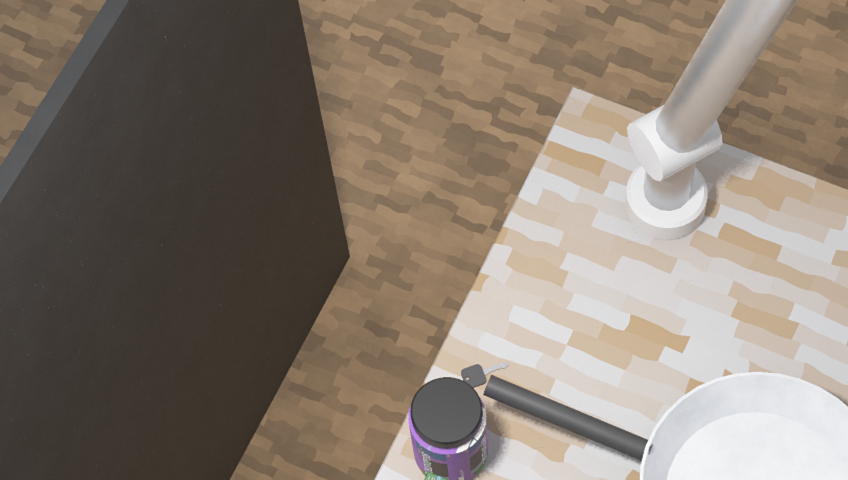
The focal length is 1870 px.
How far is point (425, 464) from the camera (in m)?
1.837
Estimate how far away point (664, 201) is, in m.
1.939
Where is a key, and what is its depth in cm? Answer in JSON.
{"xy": [479, 373], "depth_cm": 192.1}
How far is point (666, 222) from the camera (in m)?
1.951
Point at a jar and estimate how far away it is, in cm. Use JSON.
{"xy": [448, 429], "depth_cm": 177.6}
